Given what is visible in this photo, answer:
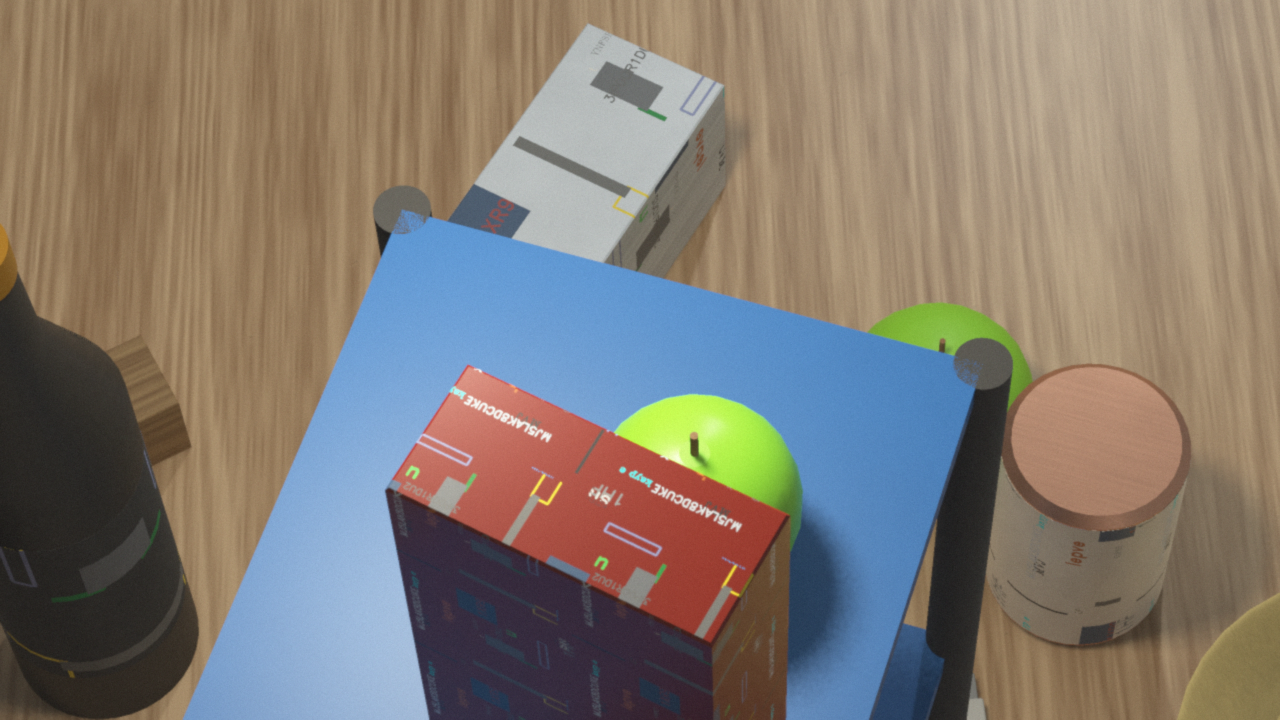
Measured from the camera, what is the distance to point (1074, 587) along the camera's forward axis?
53.40 inches

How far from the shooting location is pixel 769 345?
1.033m

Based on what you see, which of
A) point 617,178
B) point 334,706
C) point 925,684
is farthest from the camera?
point 617,178

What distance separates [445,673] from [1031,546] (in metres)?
0.511

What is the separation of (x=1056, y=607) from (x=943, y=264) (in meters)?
0.192

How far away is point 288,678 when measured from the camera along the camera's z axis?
98.2 cm

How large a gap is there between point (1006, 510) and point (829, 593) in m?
0.367

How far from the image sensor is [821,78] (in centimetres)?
155.2

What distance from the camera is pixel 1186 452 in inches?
52.22

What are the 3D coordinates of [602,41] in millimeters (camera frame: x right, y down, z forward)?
(-16, -137, 1469)

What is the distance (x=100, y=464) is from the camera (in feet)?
4.087

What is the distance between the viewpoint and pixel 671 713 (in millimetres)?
819

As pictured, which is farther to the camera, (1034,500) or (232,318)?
(232,318)

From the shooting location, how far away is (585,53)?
1.466 m

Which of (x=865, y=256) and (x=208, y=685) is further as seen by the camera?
(x=865, y=256)

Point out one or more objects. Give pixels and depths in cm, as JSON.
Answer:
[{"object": "can", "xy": [1086, 503], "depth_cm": 131.4}]

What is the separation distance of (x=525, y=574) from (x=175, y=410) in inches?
25.97

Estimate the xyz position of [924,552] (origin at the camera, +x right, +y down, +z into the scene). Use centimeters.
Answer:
(8.3, 5.6, 100.3)
